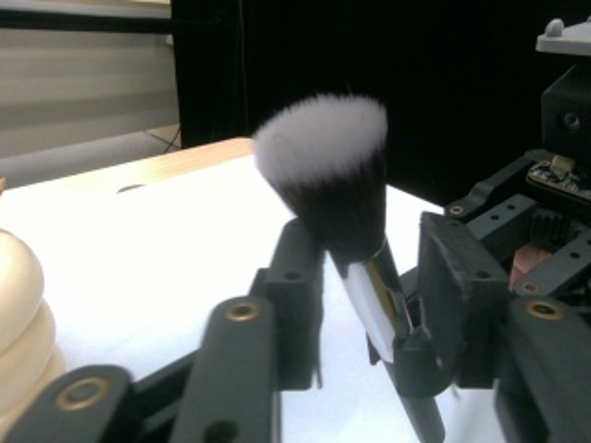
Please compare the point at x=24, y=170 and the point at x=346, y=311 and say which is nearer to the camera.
the point at x=346, y=311
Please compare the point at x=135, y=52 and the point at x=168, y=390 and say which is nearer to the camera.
the point at x=168, y=390
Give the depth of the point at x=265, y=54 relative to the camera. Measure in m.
I'd say 1.36 m.
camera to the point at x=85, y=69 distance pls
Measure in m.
Depth: 1.47 m.
